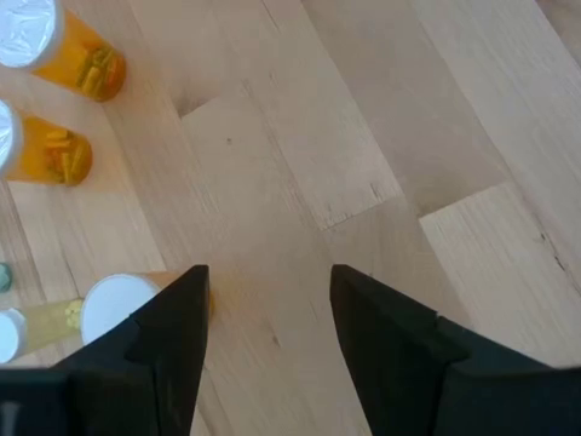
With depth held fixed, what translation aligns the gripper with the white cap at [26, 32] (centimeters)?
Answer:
11.8 cm left / 7.5 cm up
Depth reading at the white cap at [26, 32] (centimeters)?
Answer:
19.5 cm
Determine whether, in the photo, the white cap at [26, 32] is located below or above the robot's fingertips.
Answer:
above
